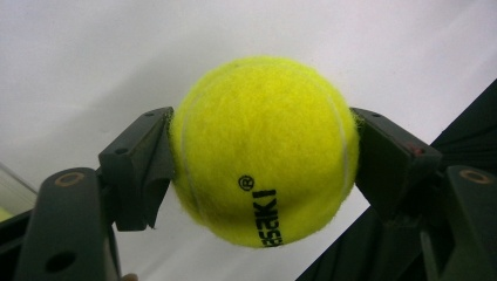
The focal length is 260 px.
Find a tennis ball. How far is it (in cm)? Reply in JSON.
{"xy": [264, 137], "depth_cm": 6.0}
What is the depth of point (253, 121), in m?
0.061
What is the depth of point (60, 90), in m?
0.133
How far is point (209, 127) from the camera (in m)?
0.063
